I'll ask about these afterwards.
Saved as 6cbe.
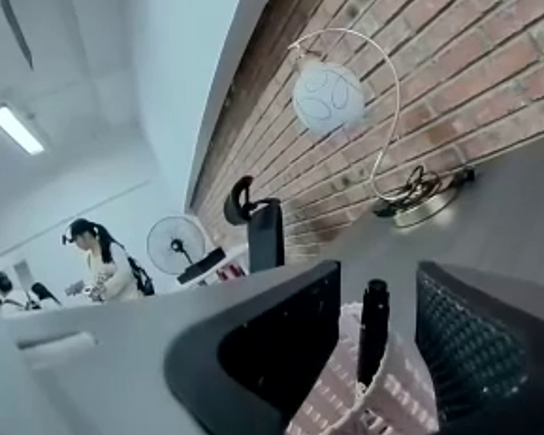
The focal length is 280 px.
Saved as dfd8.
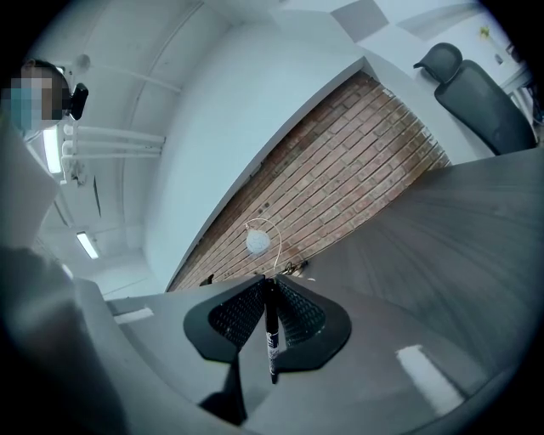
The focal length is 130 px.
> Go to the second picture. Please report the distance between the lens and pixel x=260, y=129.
0.65 m
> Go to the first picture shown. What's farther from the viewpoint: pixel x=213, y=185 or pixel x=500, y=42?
pixel x=213, y=185
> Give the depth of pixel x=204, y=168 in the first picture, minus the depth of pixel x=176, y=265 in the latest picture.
0.97 m
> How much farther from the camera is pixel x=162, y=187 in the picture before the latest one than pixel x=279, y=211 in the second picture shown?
3.54 m
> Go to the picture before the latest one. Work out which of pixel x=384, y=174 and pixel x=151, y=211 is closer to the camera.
pixel x=384, y=174
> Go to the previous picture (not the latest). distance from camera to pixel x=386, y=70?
0.53 m
